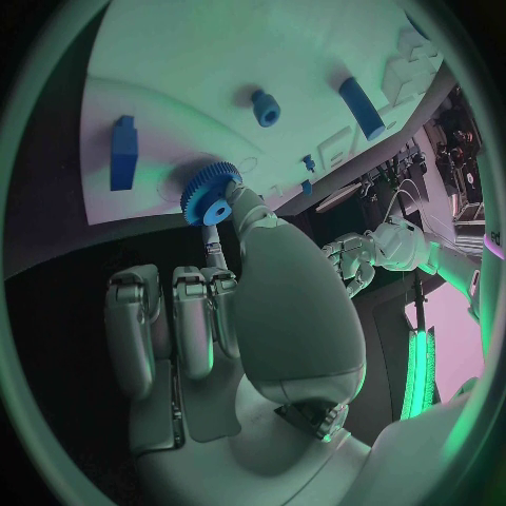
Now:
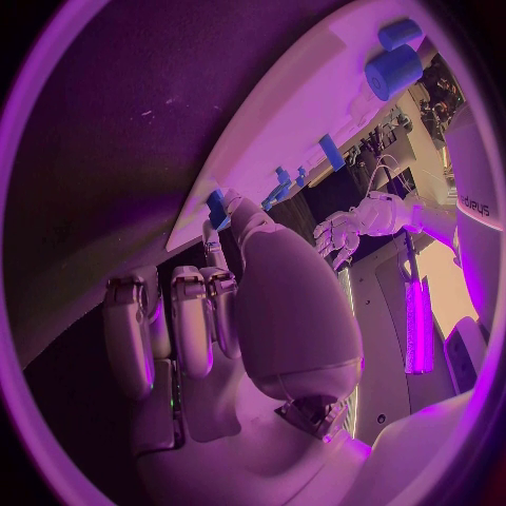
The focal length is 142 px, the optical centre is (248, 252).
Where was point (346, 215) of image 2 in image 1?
[361, 239]
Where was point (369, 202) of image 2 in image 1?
[389, 228]
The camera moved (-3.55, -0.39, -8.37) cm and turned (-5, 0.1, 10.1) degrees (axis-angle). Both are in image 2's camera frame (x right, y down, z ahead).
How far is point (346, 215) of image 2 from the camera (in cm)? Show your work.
Match in image 1: (361, 239)
Lens distortion: too large to triangulate
Estimated depth ≈ 36.7 cm
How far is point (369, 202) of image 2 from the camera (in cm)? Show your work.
Match in image 1: (389, 228)
Lens distortion: too large to triangulate
Estimated depth ≈ 31.1 cm
